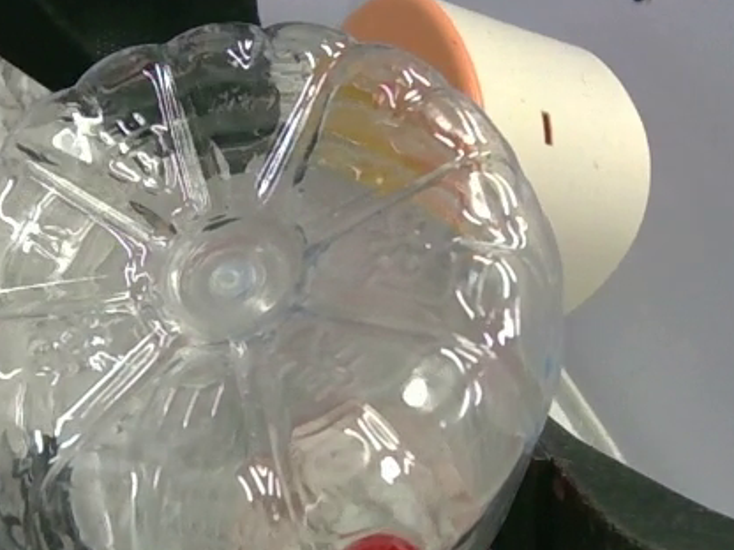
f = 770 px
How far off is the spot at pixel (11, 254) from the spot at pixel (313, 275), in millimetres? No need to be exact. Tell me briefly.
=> Just about 33 mm.
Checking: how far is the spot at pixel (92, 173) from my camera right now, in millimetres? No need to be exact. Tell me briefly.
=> Approximately 84 mm.
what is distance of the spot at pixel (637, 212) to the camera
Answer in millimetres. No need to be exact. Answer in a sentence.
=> It's 547 mm away.
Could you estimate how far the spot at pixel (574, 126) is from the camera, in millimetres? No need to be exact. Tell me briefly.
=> 508 mm from the camera.
